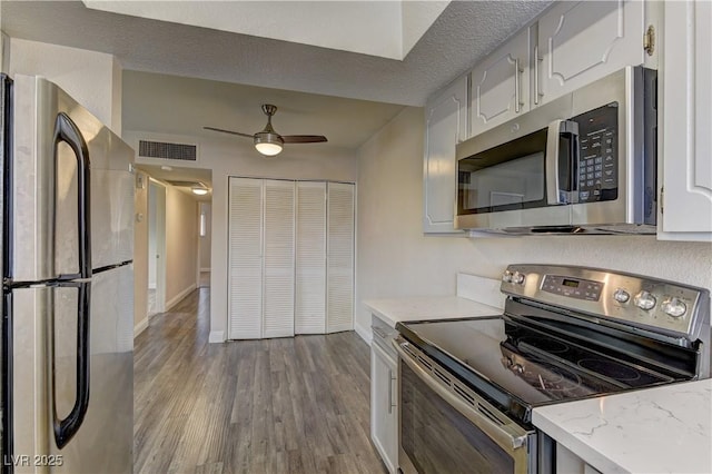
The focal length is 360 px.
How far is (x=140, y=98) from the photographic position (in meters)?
3.14

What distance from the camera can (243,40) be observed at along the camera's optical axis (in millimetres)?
1600

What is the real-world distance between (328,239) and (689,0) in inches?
163

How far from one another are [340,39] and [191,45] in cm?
69

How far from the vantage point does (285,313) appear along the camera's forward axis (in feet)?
15.2

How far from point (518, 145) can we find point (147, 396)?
10.5 feet

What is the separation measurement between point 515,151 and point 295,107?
2429 millimetres

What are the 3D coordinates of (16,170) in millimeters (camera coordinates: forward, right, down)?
(934, -892, -174)

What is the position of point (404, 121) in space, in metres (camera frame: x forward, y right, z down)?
(3.38, 0.46, -1.10)

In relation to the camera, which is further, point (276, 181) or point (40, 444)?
point (276, 181)

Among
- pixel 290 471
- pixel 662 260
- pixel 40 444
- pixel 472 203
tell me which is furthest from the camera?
pixel 290 471

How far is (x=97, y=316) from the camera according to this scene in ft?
4.06

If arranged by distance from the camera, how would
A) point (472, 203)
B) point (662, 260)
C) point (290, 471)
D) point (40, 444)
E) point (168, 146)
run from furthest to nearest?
point (168, 146) → point (290, 471) → point (472, 203) → point (662, 260) → point (40, 444)

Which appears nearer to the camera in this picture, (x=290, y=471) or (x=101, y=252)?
(x=101, y=252)

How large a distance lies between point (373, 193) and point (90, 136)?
326 cm

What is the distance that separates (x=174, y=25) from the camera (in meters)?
1.48

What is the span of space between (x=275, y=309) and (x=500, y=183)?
371 cm

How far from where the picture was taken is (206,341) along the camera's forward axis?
172 inches

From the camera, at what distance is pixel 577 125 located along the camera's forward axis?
3.58 ft

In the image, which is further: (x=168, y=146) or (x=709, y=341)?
(x=168, y=146)

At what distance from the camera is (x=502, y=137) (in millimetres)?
1435

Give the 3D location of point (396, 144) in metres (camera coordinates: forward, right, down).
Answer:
(3.57, 0.41, -0.93)

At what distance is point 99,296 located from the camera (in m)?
1.26
